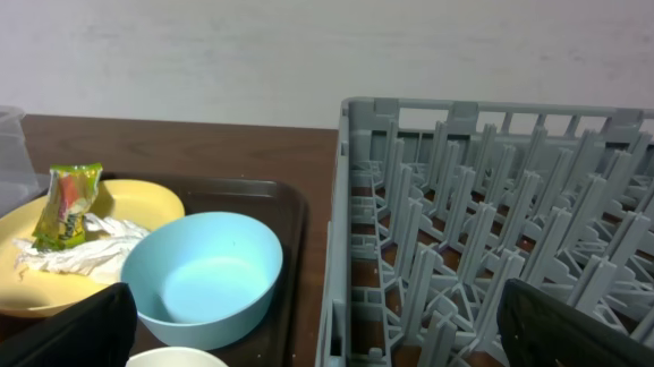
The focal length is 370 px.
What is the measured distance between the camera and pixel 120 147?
0.526 m

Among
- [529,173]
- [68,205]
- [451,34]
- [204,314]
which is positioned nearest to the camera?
[204,314]

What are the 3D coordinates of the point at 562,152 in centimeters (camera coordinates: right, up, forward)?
(25.6, 3.4, 41.0)

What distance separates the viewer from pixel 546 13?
512 mm

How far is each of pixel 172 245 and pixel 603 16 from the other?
2.023 ft

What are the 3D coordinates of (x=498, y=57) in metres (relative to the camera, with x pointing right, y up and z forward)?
(0.247, 0.183, 0.540)

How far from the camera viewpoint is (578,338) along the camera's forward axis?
0.071m

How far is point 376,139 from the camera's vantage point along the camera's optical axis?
0.448m

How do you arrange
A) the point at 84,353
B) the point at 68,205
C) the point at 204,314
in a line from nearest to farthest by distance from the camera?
the point at 84,353
the point at 204,314
the point at 68,205

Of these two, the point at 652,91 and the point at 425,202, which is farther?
the point at 652,91

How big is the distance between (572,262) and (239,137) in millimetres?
447

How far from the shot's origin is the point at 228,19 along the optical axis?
524 millimetres

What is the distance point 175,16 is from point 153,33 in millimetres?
46

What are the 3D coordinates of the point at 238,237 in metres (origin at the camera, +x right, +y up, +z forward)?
(-0.078, -0.048, 0.323)

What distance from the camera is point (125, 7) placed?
52.2 cm

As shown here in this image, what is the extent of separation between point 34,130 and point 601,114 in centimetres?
80.2

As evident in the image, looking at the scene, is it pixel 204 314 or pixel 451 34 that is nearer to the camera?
pixel 204 314

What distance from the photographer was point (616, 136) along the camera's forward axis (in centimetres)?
45.2

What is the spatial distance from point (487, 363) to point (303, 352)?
0.130 meters

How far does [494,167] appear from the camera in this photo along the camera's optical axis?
17.67 inches

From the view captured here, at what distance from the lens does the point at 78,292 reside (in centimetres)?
29.5

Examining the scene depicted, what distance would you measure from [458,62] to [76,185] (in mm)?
519

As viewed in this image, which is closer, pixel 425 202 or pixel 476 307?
pixel 476 307
